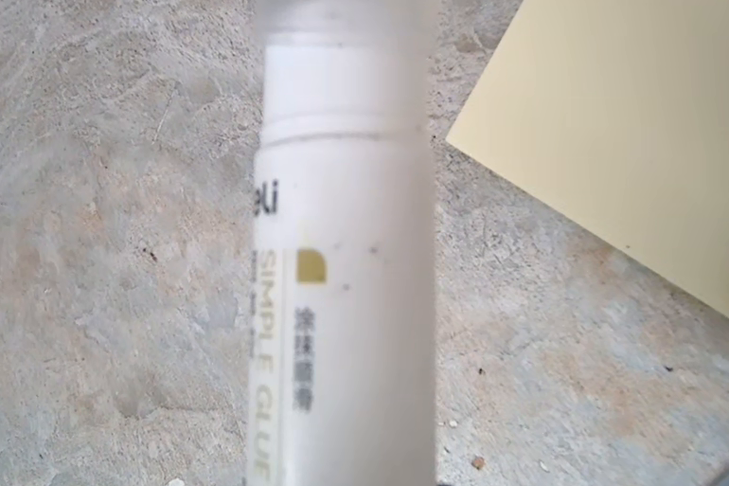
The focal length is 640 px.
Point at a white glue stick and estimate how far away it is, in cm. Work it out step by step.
Position in the image: (345, 231)
Opposite edges: (253, 287), (434, 287)
Apparent size = 434 − 253 = 181 px
Physical size ≈ 2.2 cm
Depth = focal length × physical size ÷ apparent size = 640 × 2.2 ÷ 181 = 7.8 cm
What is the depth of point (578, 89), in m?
0.191
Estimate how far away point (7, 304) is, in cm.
29.9
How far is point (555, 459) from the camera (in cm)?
18.2
